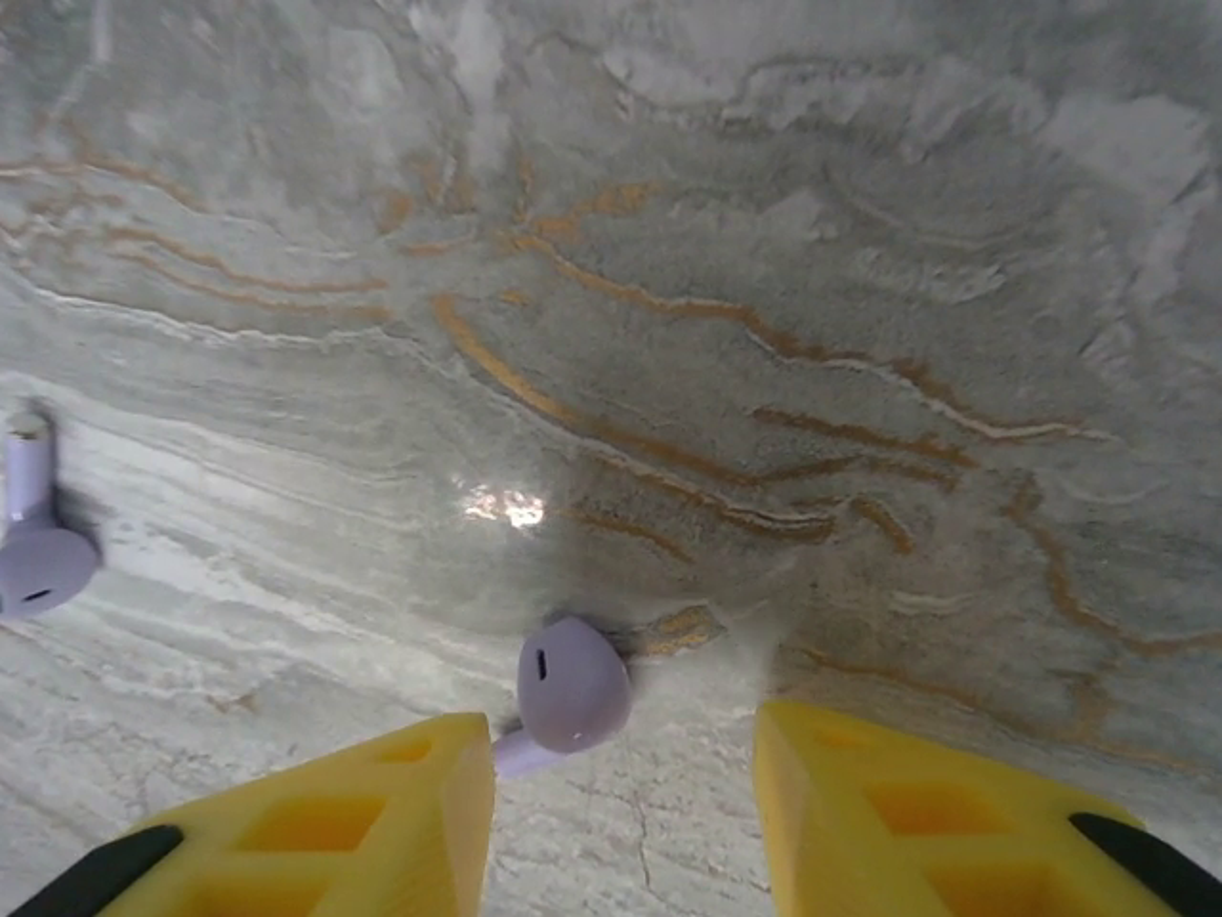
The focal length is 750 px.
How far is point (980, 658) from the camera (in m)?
0.09
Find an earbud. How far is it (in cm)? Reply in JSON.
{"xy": [48, 562], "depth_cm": 11.9}
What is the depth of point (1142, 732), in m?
0.08
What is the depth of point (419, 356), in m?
0.09
